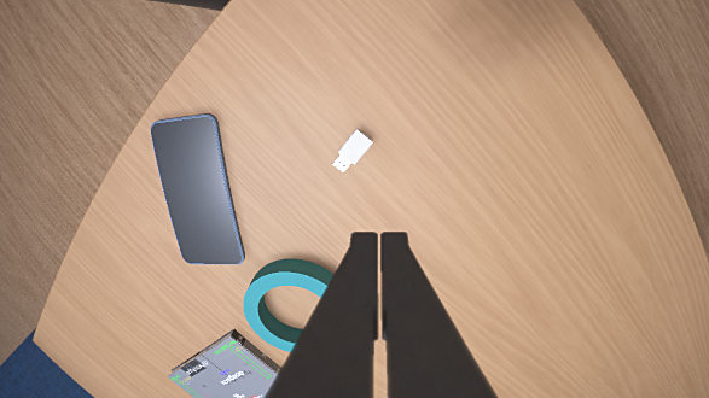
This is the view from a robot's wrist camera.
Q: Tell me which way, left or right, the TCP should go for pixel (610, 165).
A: right
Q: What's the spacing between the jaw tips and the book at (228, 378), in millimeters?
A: about 409 mm
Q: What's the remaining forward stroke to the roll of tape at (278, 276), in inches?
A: about 7.1 in
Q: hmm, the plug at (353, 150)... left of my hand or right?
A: left
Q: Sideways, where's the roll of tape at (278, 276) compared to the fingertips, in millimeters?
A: left: 95 mm
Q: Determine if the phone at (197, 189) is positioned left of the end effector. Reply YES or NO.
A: YES
